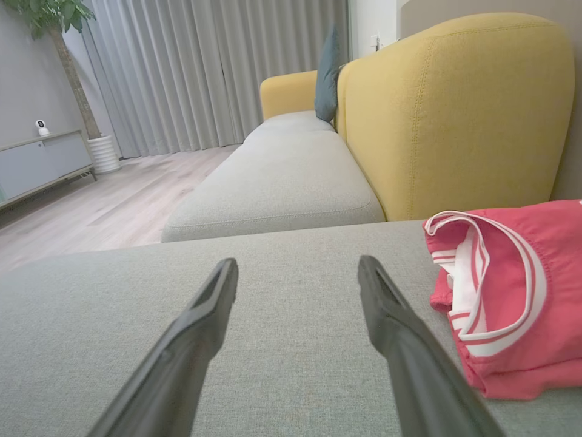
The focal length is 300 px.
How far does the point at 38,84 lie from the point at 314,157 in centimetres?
313.8

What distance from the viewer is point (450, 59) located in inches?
20.21

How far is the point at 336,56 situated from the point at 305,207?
4.669 feet

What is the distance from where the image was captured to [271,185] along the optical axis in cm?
81.0

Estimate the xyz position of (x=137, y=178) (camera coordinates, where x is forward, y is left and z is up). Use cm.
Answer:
(282.0, 142.6, 36.7)

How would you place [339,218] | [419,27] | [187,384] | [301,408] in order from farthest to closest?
[419,27] > [339,218] > [301,408] > [187,384]

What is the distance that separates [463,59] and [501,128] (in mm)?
140

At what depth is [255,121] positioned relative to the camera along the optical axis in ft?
12.413

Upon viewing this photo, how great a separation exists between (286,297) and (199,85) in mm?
3841

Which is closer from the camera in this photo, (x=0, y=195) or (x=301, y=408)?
(x=301, y=408)

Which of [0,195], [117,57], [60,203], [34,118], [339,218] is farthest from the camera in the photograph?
[117,57]

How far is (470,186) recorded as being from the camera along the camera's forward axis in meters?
0.580

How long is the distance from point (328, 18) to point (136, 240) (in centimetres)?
314.5

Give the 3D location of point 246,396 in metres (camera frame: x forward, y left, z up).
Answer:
(0.235, 0.037, -0.147)

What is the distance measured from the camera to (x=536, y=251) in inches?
9.63

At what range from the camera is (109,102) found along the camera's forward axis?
3.718 meters

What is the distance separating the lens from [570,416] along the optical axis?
186 mm

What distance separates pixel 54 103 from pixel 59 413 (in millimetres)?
3663

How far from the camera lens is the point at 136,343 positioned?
30.5 centimetres

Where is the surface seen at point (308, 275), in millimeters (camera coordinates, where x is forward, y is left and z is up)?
(371, -22, -71)

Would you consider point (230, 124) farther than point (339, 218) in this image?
Yes

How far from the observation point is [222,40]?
3455mm

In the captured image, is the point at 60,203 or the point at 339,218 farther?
the point at 60,203
